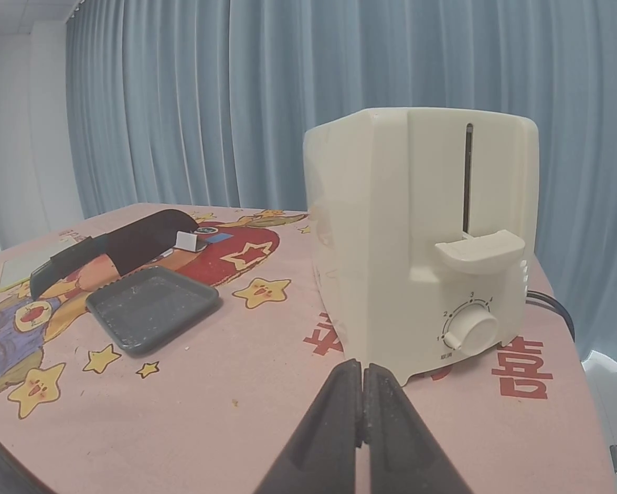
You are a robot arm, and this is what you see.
(1) the depth at the lever @ (478, 246)? Give it in cm.
Solution: 11.9
(2) Say which is nearer to the lens: point (437, 18) or point (283, 54).
Solution: point (437, 18)
(3) Depth to point (225, 0), please. Give it in cm.
Solution: 100.1
(4) Tell me if point (322, 343) is farther away than point (183, 34). Yes or no?
Solution: no
(5) Give me the depth of point (530, 359). Give it in cm.
Solution: 14.9
(6) Based on this photo, what's the distance between the lever @ (478, 246) and point (166, 95)? Give it in cm.
Solution: 186.9
(7) Need depth of point (166, 95) from the camera. Give it in cm.
Solution: 144.7
